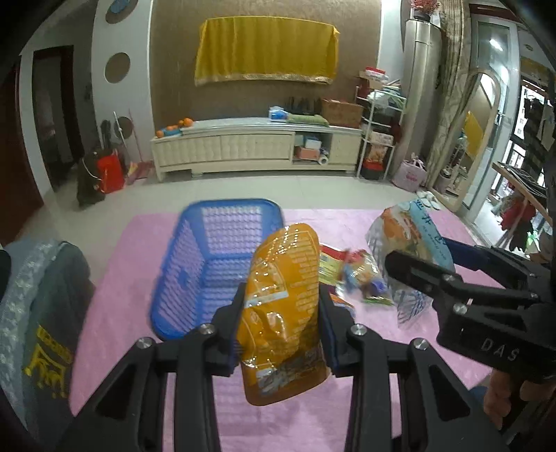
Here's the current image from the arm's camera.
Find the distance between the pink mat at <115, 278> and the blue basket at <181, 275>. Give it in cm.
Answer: Roughly 24.0 centimeters
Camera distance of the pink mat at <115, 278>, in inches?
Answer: Roughly 14.1 inches
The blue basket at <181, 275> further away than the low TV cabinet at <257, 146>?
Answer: No
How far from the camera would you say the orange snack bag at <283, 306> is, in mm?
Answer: Roughly 91 millimeters
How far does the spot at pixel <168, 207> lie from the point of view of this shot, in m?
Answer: Roughly 1.265 meters
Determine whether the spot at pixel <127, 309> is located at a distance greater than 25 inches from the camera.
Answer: No
